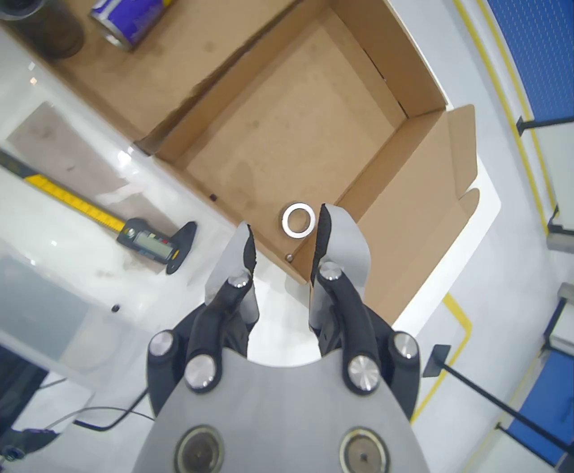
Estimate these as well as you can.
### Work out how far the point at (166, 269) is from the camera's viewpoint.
It's roughly 25.9 centimeters from the lens.

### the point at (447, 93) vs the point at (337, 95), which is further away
The point at (447, 93), it's more distant.

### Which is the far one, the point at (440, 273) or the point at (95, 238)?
I'd go with the point at (440, 273).

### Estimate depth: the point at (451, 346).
Depth: 176.1 centimeters.

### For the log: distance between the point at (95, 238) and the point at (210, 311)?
Straight line: 25.3 centimeters.

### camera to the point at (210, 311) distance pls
Maybe 7.4 centimeters.

